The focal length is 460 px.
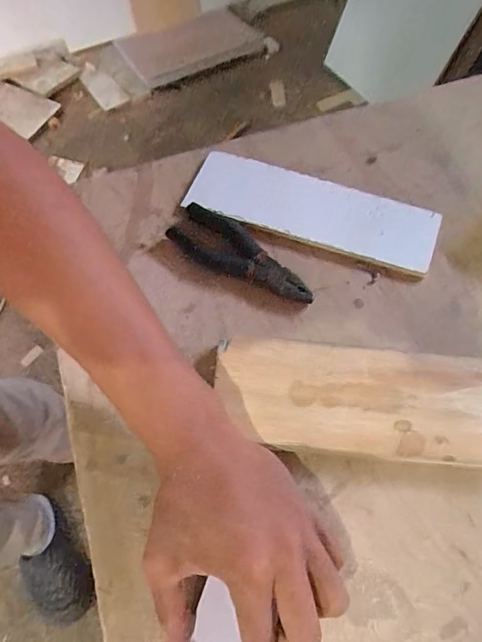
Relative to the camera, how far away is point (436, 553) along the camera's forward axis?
316 mm

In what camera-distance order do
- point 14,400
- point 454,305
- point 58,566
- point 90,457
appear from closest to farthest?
point 90,457 → point 454,305 → point 14,400 → point 58,566

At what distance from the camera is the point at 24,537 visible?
0.912 metres

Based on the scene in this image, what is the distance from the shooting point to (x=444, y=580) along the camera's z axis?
310mm

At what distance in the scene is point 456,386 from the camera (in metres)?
0.349

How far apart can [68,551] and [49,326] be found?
88.2 cm

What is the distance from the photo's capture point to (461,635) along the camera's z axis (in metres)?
0.296

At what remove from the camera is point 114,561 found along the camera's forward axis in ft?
1.063

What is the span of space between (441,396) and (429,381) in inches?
0.54

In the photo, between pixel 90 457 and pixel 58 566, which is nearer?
pixel 90 457

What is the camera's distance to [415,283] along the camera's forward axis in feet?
1.340

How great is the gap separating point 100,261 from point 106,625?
0.246 metres

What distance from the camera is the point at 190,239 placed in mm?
433

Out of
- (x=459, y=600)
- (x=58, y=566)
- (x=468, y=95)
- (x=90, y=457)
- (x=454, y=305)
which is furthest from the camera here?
(x=58, y=566)

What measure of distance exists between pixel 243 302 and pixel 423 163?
0.783ft

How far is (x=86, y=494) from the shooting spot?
1.136ft

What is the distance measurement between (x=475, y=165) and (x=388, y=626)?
0.415 m

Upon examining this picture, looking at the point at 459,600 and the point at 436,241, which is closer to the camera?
the point at 459,600

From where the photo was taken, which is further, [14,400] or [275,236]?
[14,400]

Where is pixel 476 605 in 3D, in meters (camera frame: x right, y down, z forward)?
(0.157, 0.189, 0.303)

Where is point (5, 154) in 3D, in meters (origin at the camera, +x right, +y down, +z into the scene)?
(-0.149, -0.105, 0.288)

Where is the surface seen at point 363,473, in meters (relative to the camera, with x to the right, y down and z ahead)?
(0.091, 0.114, 0.339)

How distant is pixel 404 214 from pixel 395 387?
0.168m
